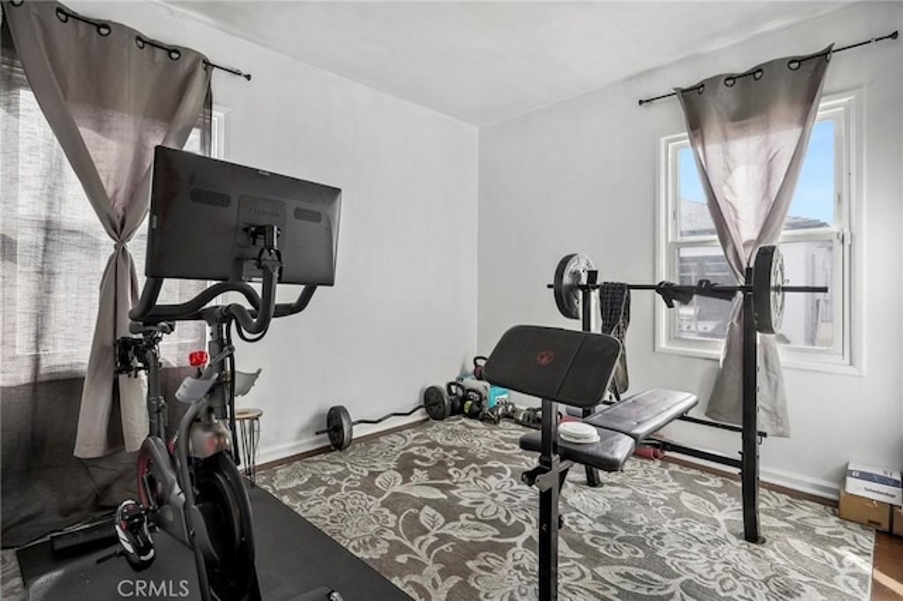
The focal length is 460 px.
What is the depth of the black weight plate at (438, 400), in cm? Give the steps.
Opposite edges: (436, 385), (436, 420)
Real size: about 29.4 cm
Size in pixels = 420 - 385 = 35 px
Distance from the camera = focal length * real size / size in pixels = 460 * 29.4 / 35 = 386.4 cm
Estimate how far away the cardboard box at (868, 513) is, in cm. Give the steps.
Opposite edges: (837, 503), (891, 519)
Real size: about 27.7 cm
Size in pixels = sqrt((891 - 837)^2 + (519 - 503)^2) = 56 px
Distance from the camera = focal length * real size / size in pixels = 460 * 27.7 / 56 = 227.5 cm
